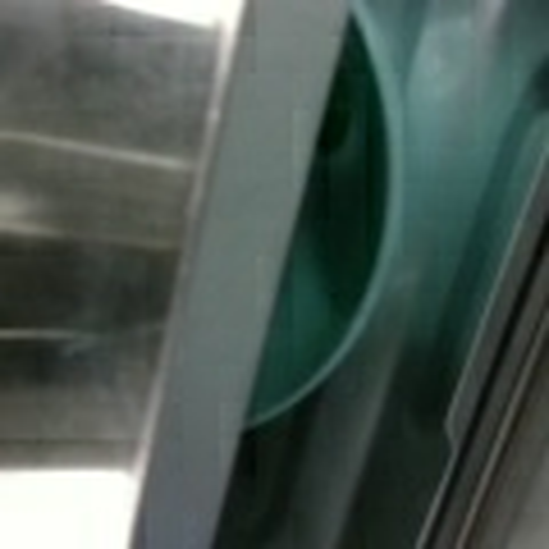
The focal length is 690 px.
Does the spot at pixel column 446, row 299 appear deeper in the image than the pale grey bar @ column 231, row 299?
yes

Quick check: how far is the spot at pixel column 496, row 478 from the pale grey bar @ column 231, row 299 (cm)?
19.2 centimeters

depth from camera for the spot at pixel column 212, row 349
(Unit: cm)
9.1 centimeters

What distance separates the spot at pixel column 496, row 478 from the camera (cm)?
25.1 centimeters

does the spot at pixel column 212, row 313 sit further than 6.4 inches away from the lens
no

